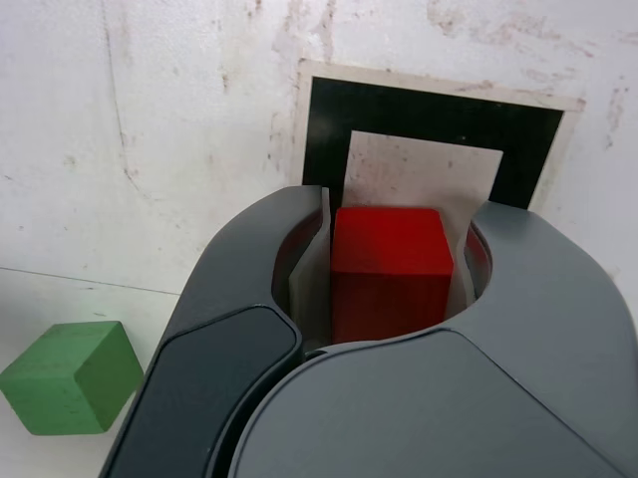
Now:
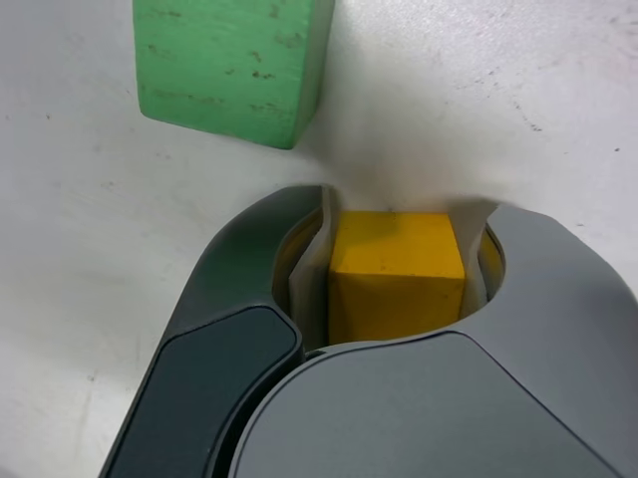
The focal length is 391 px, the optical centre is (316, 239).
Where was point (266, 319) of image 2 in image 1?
on the gripper
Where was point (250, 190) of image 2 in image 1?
hidden
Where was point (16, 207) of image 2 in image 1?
[25, 455]
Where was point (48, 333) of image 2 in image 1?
out of view
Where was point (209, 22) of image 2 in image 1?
[58, 404]
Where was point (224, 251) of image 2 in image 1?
on the gripper
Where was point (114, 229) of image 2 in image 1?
[83, 452]
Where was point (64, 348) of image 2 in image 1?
out of view
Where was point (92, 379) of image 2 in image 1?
out of view
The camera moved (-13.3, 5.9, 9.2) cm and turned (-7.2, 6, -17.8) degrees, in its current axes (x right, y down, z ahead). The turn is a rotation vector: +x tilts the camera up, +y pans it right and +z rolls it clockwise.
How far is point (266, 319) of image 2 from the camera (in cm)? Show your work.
Match in image 1: it moves with the camera, so can't triangulate
Estimated depth: about 7.4 cm
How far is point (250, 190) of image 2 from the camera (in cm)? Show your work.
Match in image 1: hidden, so can't triangulate
Estimated depth: about 14.8 cm
